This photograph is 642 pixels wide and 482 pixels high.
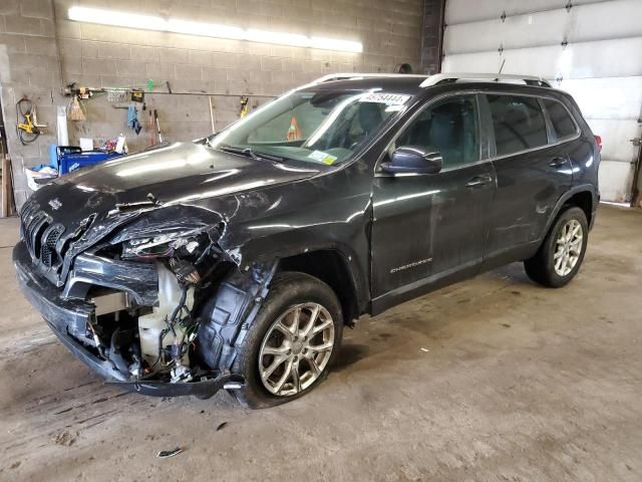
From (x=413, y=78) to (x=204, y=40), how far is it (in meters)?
5.60

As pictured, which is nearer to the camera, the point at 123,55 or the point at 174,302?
the point at 174,302

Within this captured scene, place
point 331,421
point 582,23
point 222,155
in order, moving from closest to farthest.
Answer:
1. point 331,421
2. point 222,155
3. point 582,23

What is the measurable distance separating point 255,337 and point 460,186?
1579mm

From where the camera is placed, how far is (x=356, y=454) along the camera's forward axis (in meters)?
2.21

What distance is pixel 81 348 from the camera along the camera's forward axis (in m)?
2.24

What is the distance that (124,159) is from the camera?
9.68 ft

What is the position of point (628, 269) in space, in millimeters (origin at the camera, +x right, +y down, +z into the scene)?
(3024, 281, 4871)

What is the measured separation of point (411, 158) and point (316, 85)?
128cm

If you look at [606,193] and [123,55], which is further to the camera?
[606,193]

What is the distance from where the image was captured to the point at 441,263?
3057 millimetres

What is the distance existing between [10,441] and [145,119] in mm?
5960

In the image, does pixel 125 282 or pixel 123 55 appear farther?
pixel 123 55

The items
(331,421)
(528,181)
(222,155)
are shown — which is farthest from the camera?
(528,181)

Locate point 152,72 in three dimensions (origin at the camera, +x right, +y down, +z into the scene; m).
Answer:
(-2.50, -2.50, 7.37)

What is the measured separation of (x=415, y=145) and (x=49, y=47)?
19.3 feet

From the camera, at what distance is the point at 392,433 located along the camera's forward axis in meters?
2.36

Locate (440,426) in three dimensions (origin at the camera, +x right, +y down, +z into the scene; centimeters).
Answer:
(59, 90, 242)

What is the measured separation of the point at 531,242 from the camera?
3.72 m

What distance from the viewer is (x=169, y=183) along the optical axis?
2.36 metres

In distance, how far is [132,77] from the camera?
23.7 feet

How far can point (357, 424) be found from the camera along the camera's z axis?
7.93 ft

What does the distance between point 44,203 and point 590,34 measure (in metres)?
9.04
